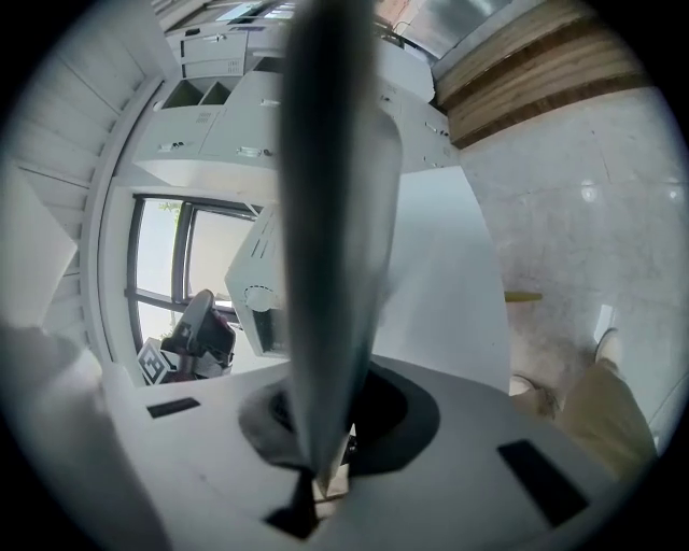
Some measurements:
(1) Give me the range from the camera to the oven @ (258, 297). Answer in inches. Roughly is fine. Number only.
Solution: 9
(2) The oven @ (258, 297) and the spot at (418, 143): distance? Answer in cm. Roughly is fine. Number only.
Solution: 108
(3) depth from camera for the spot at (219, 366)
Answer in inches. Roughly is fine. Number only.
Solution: 8
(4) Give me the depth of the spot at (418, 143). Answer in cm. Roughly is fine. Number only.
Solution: 74
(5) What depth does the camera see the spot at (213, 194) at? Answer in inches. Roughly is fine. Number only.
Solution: 35
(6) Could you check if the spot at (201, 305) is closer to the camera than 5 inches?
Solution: no
